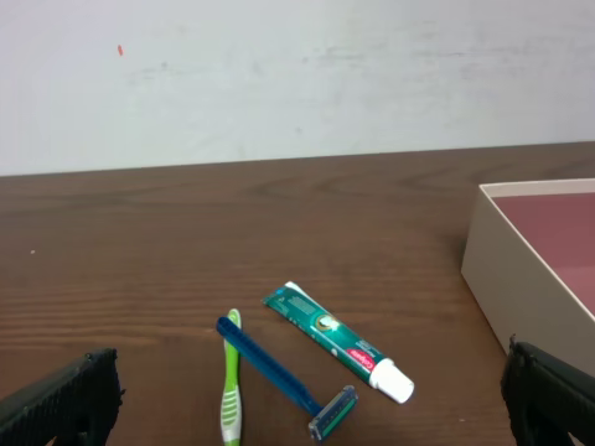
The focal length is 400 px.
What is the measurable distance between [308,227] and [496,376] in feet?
0.784

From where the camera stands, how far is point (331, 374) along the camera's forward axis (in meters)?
0.285

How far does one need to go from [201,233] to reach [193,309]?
0.121 meters

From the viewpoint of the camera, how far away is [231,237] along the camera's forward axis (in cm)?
44.2

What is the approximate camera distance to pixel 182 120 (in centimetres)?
57.8

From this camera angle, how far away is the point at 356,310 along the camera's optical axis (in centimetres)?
33.9

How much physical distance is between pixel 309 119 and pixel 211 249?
26.2 cm

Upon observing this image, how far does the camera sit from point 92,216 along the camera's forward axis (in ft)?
1.629

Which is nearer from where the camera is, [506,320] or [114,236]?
[506,320]

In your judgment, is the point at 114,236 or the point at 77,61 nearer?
the point at 114,236

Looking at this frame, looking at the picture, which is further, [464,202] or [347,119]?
[347,119]

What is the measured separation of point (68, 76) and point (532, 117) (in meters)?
0.665

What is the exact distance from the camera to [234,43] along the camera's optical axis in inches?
20.70

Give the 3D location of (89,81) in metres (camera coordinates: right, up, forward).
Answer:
(-0.280, 0.191, 0.543)

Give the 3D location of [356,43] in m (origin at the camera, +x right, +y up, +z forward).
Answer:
(0.078, 0.237, 0.531)

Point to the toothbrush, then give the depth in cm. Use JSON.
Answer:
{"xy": [233, 397], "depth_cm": 25.6}

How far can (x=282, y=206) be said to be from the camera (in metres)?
0.496

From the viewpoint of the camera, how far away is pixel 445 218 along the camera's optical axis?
453 millimetres
